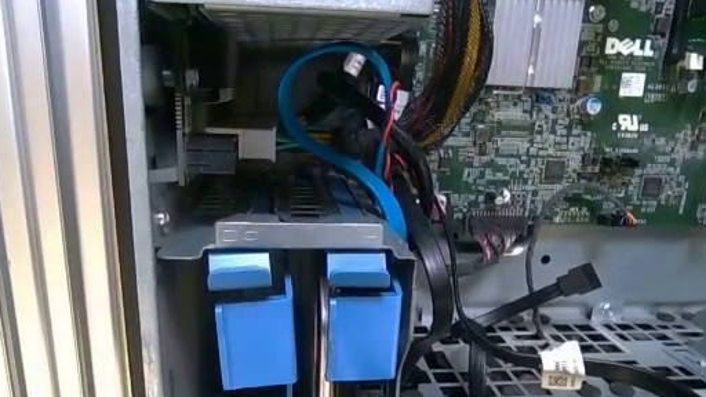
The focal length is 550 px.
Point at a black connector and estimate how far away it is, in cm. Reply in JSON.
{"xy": [581, 280], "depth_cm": 27.4}
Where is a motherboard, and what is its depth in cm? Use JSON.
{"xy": [661, 113], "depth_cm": 28.2}
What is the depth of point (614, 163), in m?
0.283
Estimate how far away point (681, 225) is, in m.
0.306
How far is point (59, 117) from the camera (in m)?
0.273
